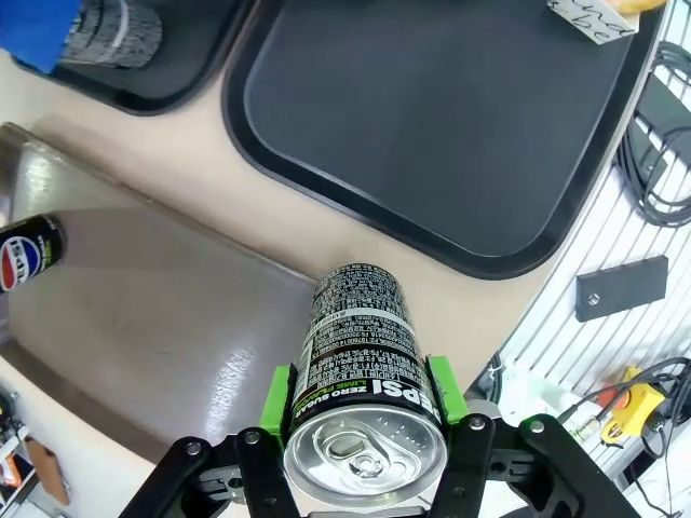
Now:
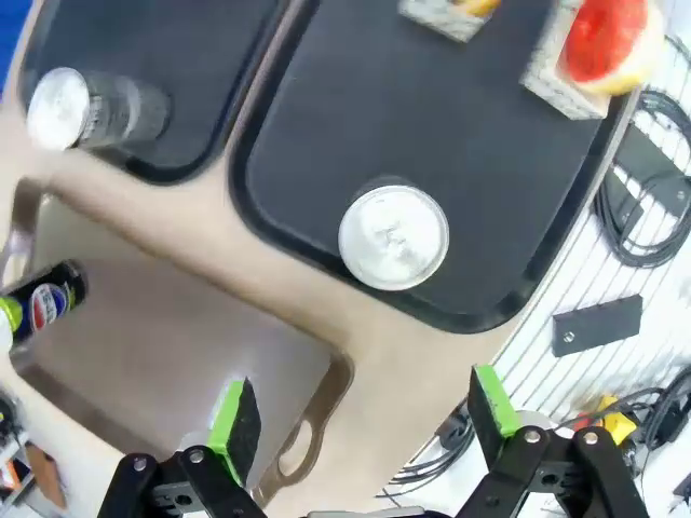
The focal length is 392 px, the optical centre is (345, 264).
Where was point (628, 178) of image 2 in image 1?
[649, 131]
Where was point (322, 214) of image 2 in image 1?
[331, 138]
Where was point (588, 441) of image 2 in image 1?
on the gripper
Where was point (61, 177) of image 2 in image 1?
[45, 122]
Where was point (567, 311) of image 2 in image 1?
[591, 271]
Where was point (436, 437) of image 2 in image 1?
hidden
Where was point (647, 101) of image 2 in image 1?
[665, 52]
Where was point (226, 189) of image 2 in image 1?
[220, 113]
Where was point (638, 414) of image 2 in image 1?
[665, 386]
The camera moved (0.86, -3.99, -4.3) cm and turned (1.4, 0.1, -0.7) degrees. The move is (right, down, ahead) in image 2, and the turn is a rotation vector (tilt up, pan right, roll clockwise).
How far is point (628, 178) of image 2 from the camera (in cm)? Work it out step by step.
Same point in image 1: (649, 131)
Lens distortion: too large to triangulate
Depth by eye ≈ 39.2 cm
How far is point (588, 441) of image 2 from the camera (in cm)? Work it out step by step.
Same point in image 1: it moves with the camera, so can't triangulate
Depth by eye ≈ 8.5 cm
